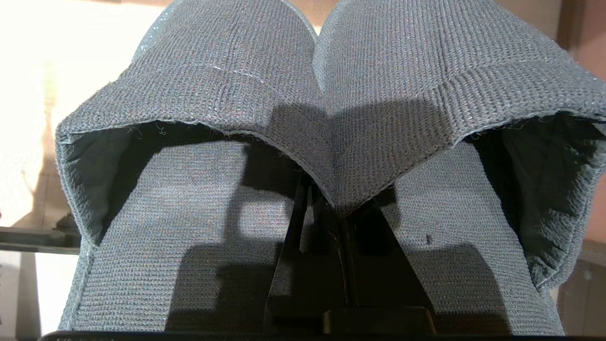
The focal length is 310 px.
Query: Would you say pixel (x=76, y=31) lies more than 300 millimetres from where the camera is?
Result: Yes.
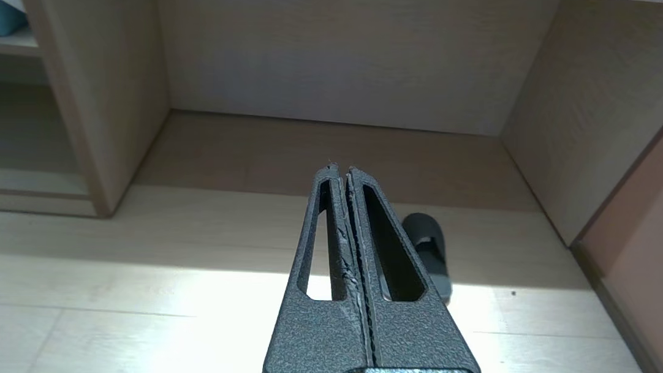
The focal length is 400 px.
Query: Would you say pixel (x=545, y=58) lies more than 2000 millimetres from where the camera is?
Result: No.
